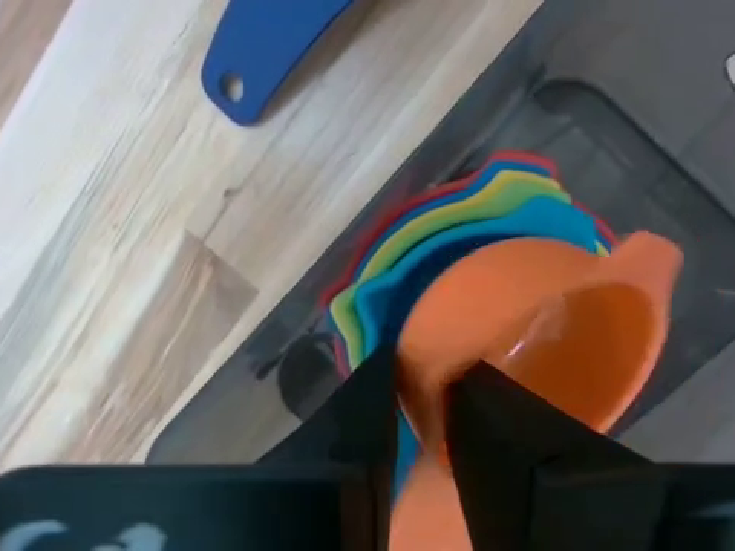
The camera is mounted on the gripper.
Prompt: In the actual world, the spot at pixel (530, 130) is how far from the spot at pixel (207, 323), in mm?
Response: 153 millimeters

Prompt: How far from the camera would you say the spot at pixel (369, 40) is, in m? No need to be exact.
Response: 0.19 meters

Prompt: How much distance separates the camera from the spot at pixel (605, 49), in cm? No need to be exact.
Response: 18 centimeters

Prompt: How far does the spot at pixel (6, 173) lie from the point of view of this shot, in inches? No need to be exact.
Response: 9 inches

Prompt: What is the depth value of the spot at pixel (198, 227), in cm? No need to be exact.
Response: 21 centimeters

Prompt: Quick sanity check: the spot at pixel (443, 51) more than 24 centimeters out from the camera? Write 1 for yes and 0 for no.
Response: 0

